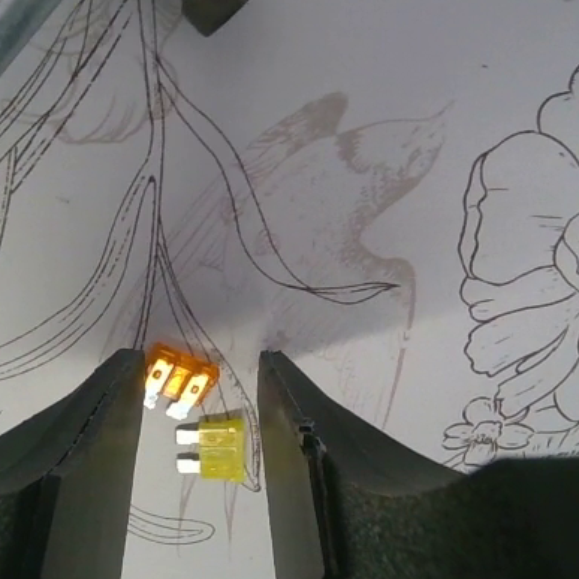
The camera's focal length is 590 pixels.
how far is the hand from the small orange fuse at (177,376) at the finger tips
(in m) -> 0.006
